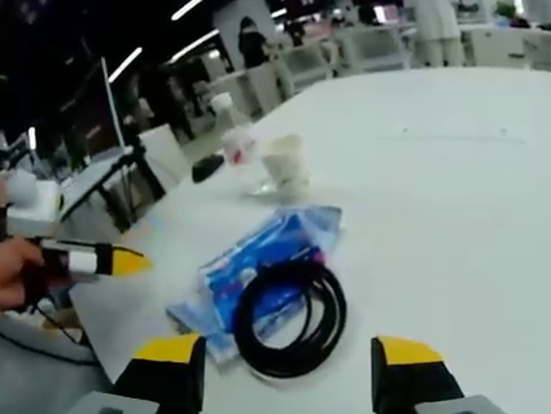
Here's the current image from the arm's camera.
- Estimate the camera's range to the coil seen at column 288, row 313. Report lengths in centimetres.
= 25.2
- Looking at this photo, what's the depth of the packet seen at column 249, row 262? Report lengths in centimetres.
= 29.6
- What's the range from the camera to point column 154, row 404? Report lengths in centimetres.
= 5.7
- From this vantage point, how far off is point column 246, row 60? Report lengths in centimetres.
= 313.8
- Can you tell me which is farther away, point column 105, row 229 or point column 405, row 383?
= point column 105, row 229
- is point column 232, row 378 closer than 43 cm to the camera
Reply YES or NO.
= YES
